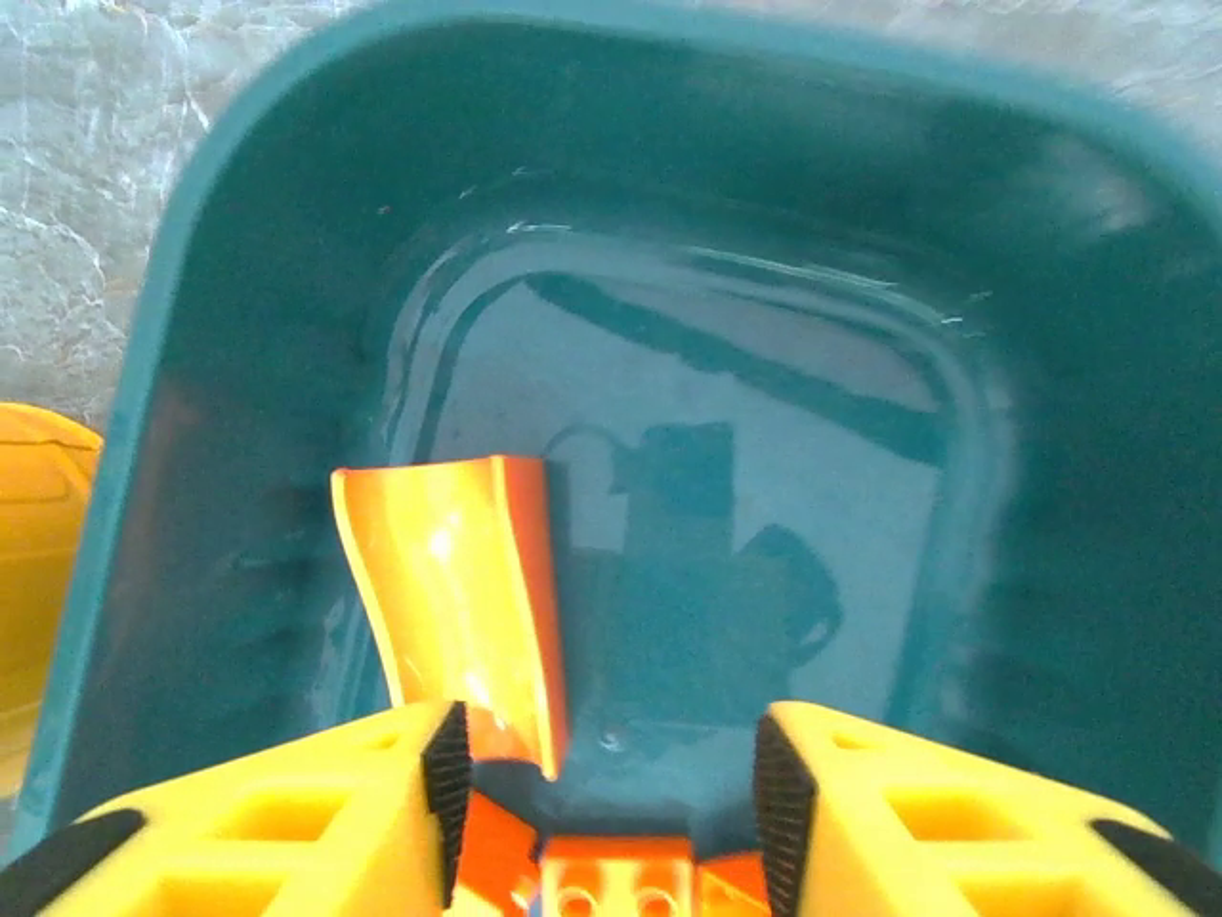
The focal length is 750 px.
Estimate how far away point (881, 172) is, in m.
0.119
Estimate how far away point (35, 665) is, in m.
0.140
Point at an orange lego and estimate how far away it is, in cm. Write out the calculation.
Location: (447, 549)
Opposite edges: (373, 630), (554, 614)
Span in the image = sqrt((554 - 373)^2 + (630 - 614)^2) = 182 px
Physical span ≈ 3.5 cm
Depth = focal length * physical span / span in the image = 750 * 3.5 / 182 = 14.4 cm
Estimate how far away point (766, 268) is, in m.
0.157
